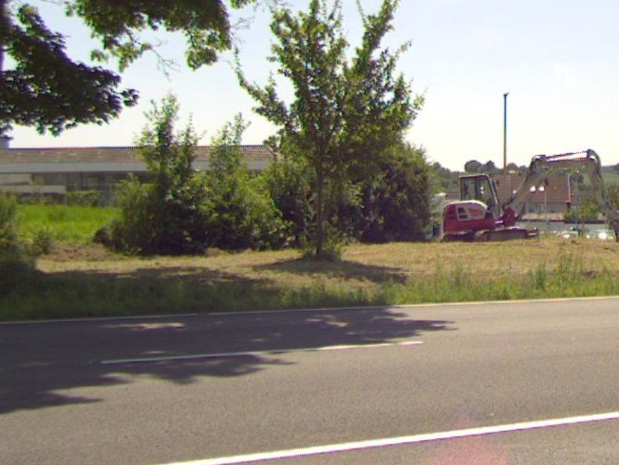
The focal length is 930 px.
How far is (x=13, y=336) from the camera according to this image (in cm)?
1028

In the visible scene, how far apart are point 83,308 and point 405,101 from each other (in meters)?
8.95

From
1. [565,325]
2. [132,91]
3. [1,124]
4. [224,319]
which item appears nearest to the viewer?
[565,325]

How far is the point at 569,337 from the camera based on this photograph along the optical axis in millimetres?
9149

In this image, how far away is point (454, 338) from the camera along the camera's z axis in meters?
9.30

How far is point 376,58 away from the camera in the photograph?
20.2 metres

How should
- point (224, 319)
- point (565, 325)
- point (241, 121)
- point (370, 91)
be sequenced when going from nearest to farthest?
point (565, 325)
point (224, 319)
point (370, 91)
point (241, 121)

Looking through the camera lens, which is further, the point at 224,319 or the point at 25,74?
the point at 25,74

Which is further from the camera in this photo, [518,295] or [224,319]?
[518,295]

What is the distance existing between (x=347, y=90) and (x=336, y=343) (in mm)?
12098

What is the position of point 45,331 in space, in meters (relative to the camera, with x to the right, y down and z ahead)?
(-2.71, 0.99, 10.66)

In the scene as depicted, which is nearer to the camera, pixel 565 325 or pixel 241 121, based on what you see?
pixel 565 325

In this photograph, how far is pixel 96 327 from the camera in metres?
10.9

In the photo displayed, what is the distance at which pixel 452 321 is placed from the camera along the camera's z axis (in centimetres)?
1070

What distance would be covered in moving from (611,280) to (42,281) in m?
9.29

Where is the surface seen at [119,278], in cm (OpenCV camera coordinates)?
(-295, 68, 1586)

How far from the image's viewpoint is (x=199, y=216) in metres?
31.2

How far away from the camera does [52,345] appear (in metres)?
9.39

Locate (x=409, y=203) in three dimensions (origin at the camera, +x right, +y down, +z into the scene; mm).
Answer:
(4035, -1083, 37418)

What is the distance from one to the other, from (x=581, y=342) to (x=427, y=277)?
30.6 ft

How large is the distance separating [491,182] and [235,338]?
26093 mm

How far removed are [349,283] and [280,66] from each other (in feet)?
22.8

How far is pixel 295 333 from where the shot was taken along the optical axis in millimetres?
9872
